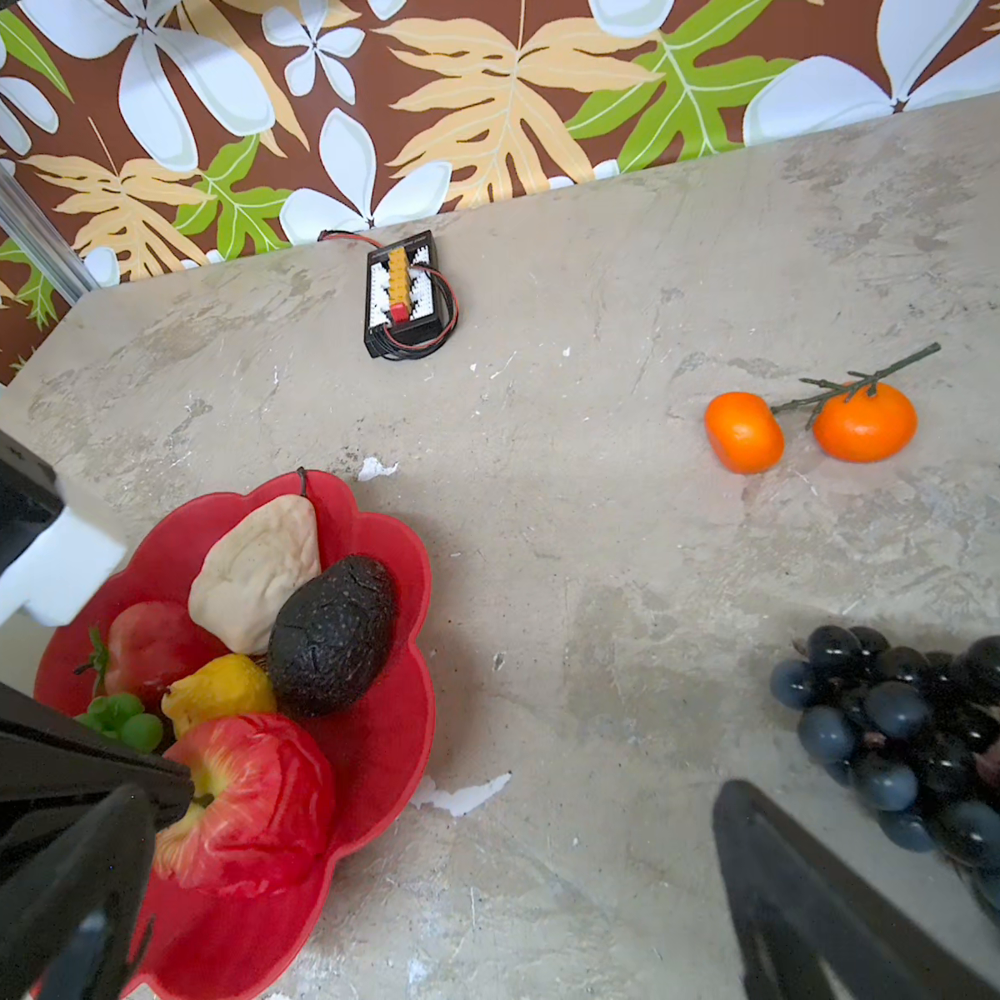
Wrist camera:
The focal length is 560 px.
gripper pushed 20 cm where it points... still short of the red fruit bowl at (226, 946)? Answer yes or no.
no

In the gripper's own coordinates, how far up or down is the red apple at (248, 842) from its approach axis?
12.1 cm down

Would the red apple at (248, 842) remain out ahead of the end effector after it moves 4 cm forward? Answer yes or no.
yes

I need the approach-axis distance from the fingertips to the dark green-topped fruit at (337, 616).
16.5 cm

Before grasping the red apple at (248, 842), should you move the gripper right? Answer yes or no.
no

